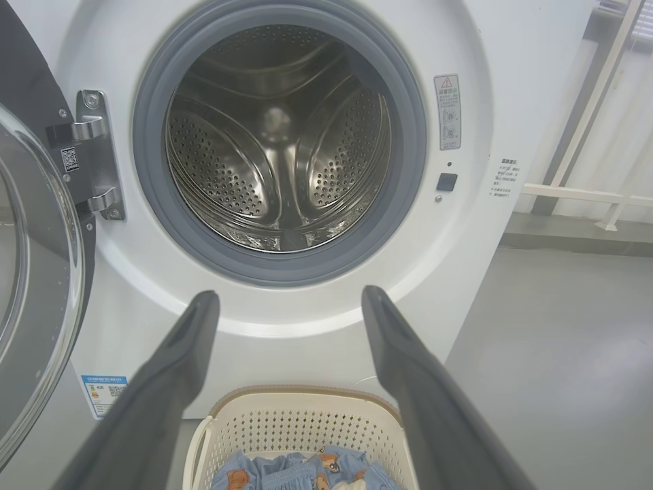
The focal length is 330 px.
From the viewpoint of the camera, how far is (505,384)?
781 millimetres

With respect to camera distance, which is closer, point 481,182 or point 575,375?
point 481,182

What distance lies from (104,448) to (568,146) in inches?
72.38

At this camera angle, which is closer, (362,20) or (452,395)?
(452,395)

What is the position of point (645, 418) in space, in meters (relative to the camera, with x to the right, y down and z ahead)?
(0.710, 0.385, 0.738)

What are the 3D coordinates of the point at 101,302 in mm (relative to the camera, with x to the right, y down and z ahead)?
(-295, 75, 408)

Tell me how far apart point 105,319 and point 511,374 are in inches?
33.92

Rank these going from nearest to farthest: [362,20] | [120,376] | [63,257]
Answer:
[63,257]
[362,20]
[120,376]

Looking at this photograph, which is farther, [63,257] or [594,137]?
[594,137]

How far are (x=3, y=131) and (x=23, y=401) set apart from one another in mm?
184

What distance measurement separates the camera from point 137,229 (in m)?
0.394

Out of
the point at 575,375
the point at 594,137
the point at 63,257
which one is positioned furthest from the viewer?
the point at 594,137

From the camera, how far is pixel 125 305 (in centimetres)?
41.7

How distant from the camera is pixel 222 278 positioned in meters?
0.449

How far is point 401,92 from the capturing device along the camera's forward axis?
375 millimetres

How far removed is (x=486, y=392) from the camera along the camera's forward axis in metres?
0.747

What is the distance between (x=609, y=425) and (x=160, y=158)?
0.988 meters

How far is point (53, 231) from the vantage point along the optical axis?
218 millimetres

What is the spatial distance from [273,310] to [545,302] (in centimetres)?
102.6

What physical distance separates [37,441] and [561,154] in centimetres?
195.3

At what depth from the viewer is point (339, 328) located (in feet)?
1.633

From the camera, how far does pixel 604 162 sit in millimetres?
1518

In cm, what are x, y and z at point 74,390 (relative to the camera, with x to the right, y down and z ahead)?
(-46.4, 26.8, 55.7)
